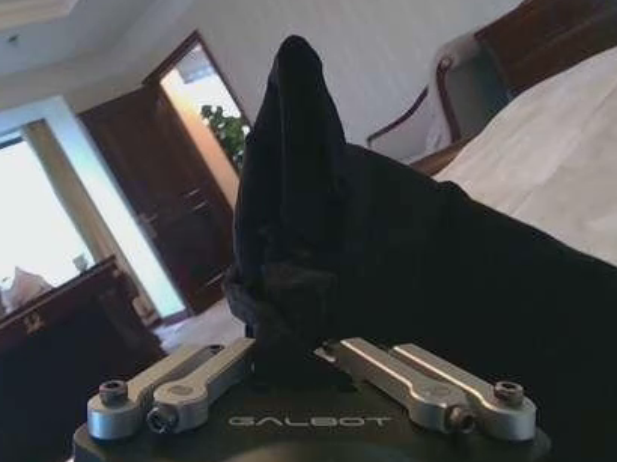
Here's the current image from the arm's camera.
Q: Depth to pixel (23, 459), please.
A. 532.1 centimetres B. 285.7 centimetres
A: B
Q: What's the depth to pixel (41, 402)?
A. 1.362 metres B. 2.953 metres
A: B
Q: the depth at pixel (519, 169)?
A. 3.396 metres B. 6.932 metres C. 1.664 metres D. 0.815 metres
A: D
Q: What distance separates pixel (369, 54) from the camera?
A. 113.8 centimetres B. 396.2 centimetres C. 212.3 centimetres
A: B
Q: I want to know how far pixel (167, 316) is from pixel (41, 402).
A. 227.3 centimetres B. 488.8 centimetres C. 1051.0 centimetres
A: A
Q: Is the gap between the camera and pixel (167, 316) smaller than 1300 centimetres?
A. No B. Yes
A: B
